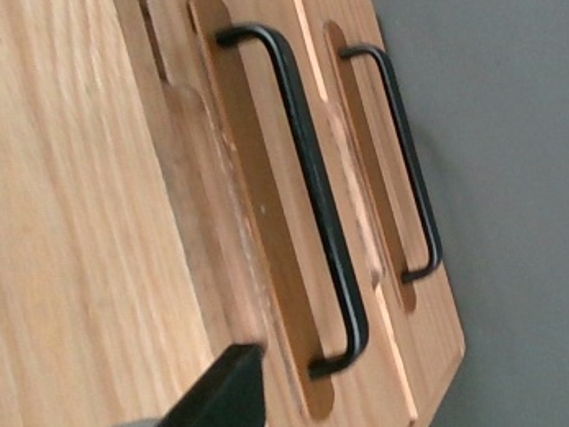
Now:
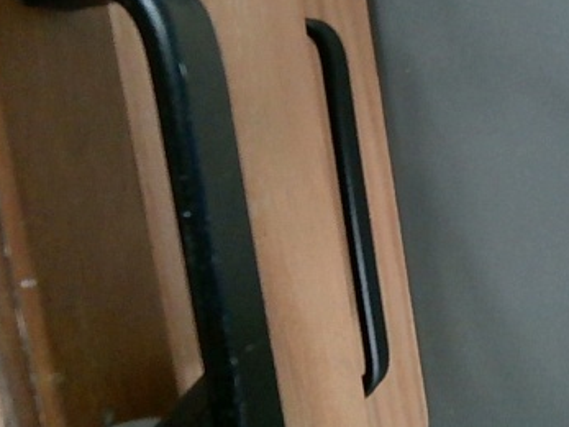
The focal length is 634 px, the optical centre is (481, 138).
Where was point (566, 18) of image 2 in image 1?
[516, 36]
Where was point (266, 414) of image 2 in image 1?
on the gripper
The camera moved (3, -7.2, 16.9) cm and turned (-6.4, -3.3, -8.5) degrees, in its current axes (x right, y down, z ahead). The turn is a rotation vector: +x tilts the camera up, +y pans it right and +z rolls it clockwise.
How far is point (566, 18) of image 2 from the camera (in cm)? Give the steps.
Match in image 1: (516, 36)
Lens distortion: small
With the camera's turn undone = (516, 36) rotated by (6.4, 3.3, 8.5) degrees = (575, -30)
Shift in y = -30 − 18 = -48 px
Pixels from centre = -30 − 138 = -168 px
Depth = (focal length × move down − pixels from centre × move ahead) / shift = (634 × (-7.2) − (-168) × 16.9) / (-48) = (-4564.8 − (-2839.2)) / (-48) = -1725.6 / (-48) = 35.9 cm
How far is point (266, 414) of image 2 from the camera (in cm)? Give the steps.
Match in image 1: it moves with the camera, so can't triangulate
Depth ≈ 11.9 cm
